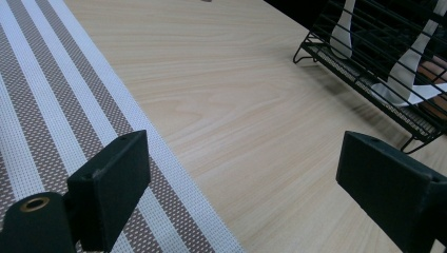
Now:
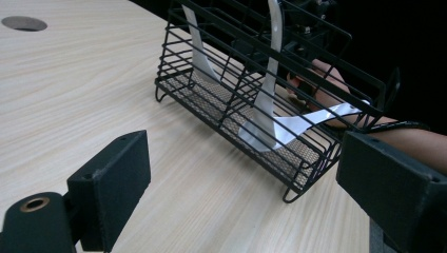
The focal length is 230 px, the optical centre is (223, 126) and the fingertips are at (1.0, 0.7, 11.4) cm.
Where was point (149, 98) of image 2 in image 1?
[288, 59]
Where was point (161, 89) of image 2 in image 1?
[306, 51]
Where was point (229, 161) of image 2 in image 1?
[353, 114]
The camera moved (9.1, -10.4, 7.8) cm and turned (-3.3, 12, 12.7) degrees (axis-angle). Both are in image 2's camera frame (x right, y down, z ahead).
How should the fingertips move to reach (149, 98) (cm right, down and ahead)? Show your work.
Match in image 1: (288, 59)
Lens distortion: small
Without the rotation = (288, 59) rotated by (3.3, -12, -12.7) degrees = (222, 39)
Disparity in x = 222 - 149 = 73 px
Pixels from centre = 222 - 223 = -1 px
Depth = (focal length * move right - pixels from centre * move ahead) / disparity = (230 * 9.1 - (-1) * 7.8) / 73 = (2093 - (-7.8)) / 73 = 2100.8 / 73 = 28.8 cm
Right of the camera: about -9.4 cm
Down from the camera: about -3.6 cm
From the fingertips = (right, down, depth) - fingertips = (-9.4, -3.6, 28.8) - (1.0, 0.7, 11.4) = (-10.4, -4.3, 17.4) cm
Is that point where the fingertips would close? no
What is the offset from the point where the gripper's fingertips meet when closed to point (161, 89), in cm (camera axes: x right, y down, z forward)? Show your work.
Match in image 1: (306, 51)
Lens distortion: small
Without the rotation = (306, 51) rotated by (3.3, -12, -12.7) degrees = (237, 29)
Disparity in x = 237 - 161 = 76 px
Pixels from centre = 237 - 223 = 14 px
Depth = (focal length * move right - pixels from centre * move ahead) / disparity = (230 * 9.1 - 14 * 7.8) / 76 = (2093 - 109.2) / 76 = 1983.8 / 76 = 26.1 cm
Right of the camera = (x - centre x) * depth / focal length = (161 - 223) * 26.1 / 230 = -7.0 cm
Down from the camera = (y - centre y) * depth / focal length = (89 - 126) * 26.1 / 230 = -4.2 cm
From the fingertips = (right, down, depth) - fingertips = (-7.0, -4.2, 26.1) - (1.0, 0.7, 11.4) = (-8.0, -4.9, 14.7) cm
Is that point where the fingertips would close? no
